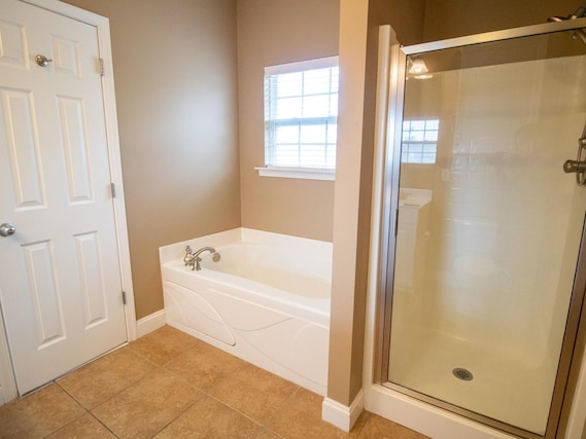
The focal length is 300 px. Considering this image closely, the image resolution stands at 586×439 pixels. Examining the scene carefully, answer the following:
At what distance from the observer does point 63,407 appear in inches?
67.3

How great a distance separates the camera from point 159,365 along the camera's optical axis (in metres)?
2.05

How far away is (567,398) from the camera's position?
1.20 m

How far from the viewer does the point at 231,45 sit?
2788 mm

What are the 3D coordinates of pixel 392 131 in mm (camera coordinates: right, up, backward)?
(475, 419, -1409)

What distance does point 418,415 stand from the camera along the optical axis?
4.88ft

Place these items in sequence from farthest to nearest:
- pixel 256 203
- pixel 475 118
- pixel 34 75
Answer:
pixel 256 203, pixel 475 118, pixel 34 75

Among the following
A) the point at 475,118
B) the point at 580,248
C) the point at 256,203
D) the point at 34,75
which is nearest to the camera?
the point at 580,248

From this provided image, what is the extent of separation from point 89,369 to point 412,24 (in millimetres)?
2976

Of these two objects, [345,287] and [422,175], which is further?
[422,175]

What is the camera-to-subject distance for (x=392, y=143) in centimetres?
142

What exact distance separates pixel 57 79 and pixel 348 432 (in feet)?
8.20

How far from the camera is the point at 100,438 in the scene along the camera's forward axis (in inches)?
59.6

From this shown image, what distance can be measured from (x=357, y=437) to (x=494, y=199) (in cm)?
172

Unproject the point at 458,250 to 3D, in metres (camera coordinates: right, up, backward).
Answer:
(1.23, -0.23, -2.19)

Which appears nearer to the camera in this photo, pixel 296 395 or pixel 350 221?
pixel 350 221

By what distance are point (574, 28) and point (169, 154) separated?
2.44m

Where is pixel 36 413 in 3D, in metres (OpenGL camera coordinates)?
(-1.36, -1.04, -1.67)

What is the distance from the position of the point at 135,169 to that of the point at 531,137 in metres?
2.69

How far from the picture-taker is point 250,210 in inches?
122

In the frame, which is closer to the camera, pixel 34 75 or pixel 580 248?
pixel 580 248

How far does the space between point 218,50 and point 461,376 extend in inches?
121

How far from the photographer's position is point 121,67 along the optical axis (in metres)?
2.08
